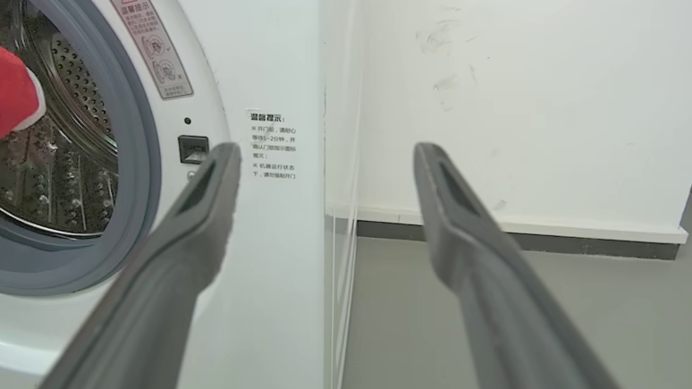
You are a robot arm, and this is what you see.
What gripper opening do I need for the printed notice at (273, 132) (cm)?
3.2 cm
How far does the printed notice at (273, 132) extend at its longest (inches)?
1.8 in
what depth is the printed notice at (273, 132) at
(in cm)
29.1 cm
